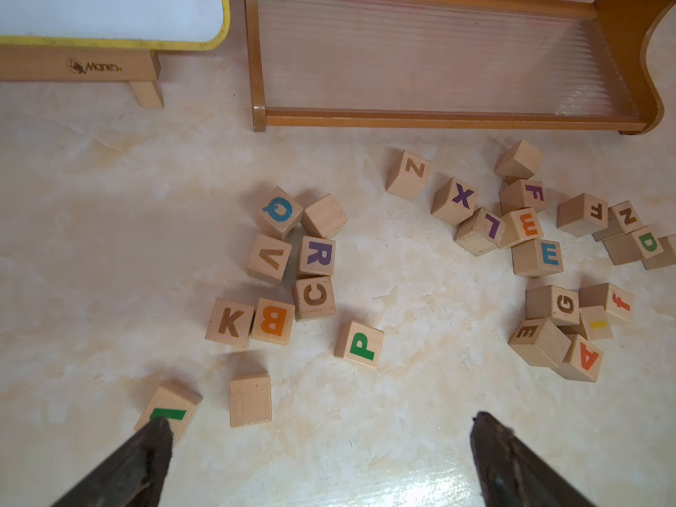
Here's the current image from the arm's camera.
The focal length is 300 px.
Going 40 centimetres along the direction the fingers point: short of the light wooden stand at (108, 67) still? Answer yes or no. no
Lateral offset, tool tip to the light wooden stand at (108, 67)? Say it as you would aloud. sixteen centimetres to the left
Looking at the wrist feed, should the fingers be moved up or down to point at the light wooden stand at (108, 67)? up
